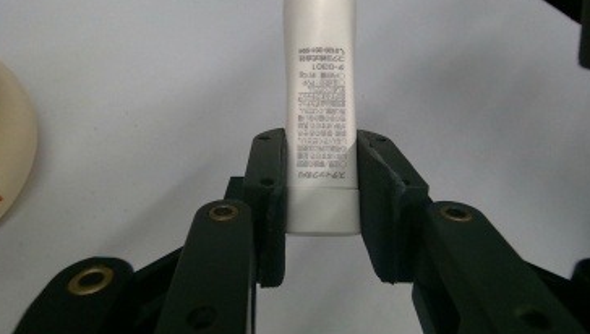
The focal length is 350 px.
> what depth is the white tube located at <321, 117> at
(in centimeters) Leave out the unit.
9.2
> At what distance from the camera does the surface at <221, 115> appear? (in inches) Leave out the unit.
6.9
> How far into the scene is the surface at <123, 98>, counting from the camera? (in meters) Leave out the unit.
0.168
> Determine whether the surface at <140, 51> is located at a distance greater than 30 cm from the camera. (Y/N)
N
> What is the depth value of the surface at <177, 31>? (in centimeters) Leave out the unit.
19.1
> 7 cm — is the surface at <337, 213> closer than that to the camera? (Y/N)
N
